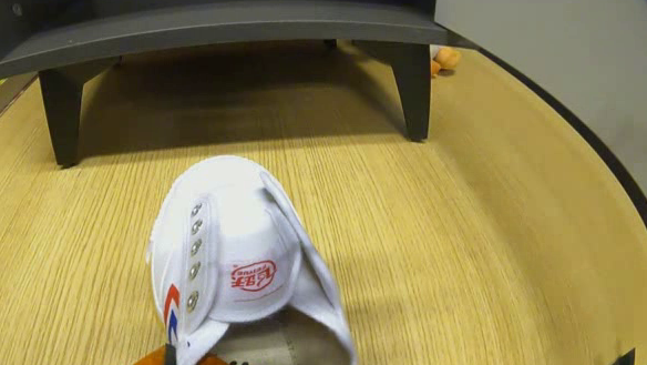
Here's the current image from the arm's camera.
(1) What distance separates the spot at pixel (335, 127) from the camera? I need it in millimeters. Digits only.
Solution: 336
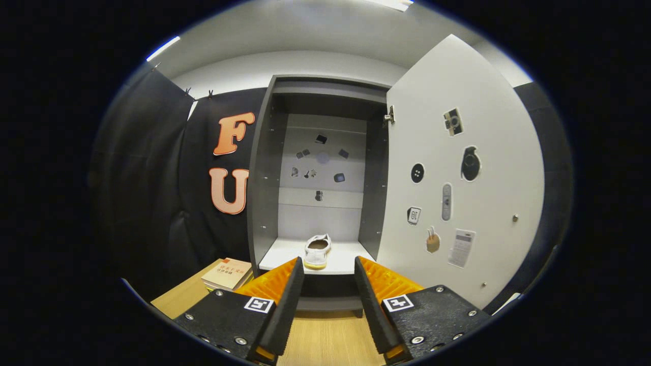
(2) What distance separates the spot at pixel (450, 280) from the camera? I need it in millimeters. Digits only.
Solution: 146
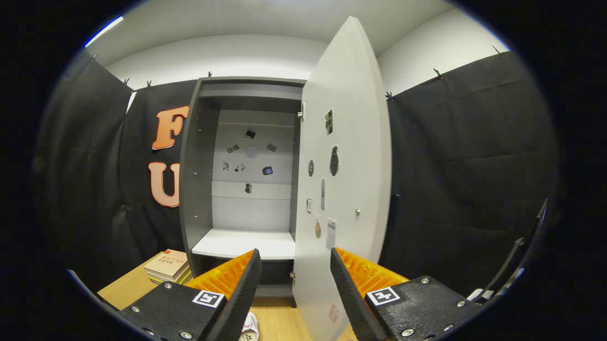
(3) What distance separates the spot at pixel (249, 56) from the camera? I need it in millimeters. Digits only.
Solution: 1298
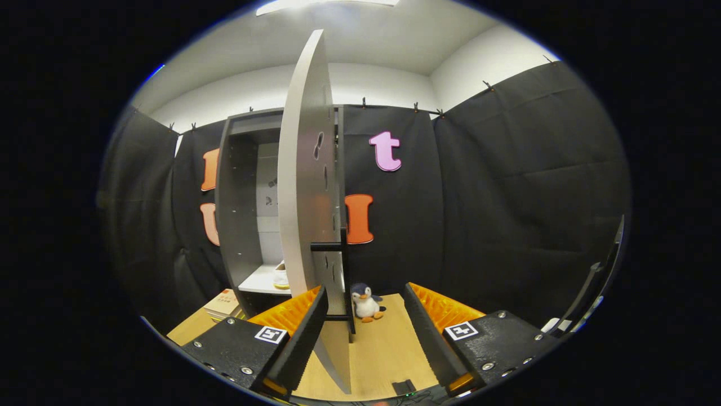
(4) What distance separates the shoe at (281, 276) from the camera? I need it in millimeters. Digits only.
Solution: 469
